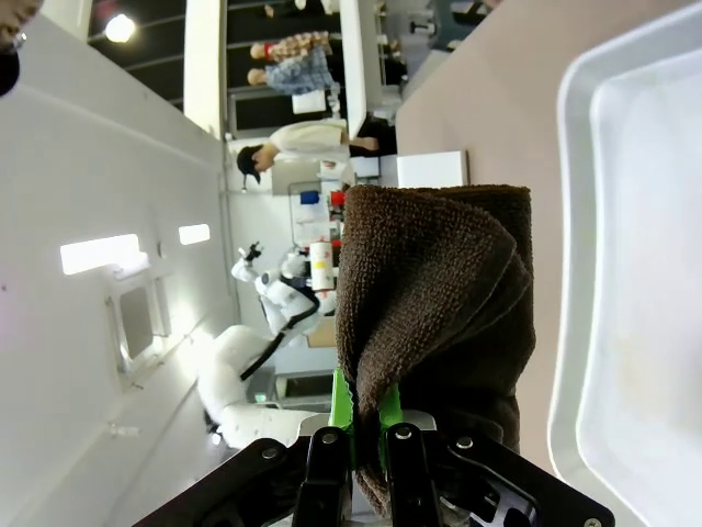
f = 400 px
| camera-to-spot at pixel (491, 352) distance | 0.14 m |
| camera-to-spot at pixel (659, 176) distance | 0.21 m |
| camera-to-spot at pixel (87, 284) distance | 2.14 m |
